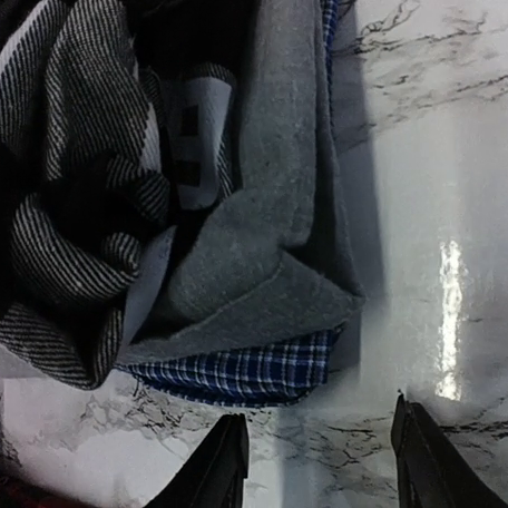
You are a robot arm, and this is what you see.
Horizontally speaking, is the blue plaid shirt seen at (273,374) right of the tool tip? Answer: no
